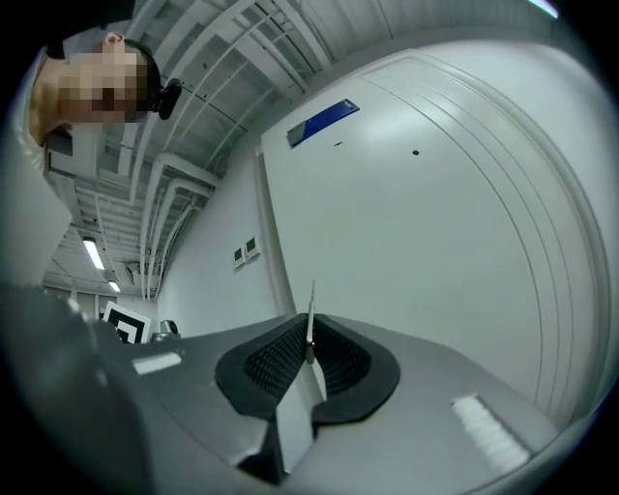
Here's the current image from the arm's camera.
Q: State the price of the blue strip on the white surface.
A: The photo can't show what the blue strip cost, so I can't tell.
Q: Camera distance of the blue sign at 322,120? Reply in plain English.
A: 0.437 m from the camera.
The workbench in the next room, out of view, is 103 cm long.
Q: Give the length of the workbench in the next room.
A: The workbench in the next room is 103 cm long.
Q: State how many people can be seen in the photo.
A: One person can be seen.
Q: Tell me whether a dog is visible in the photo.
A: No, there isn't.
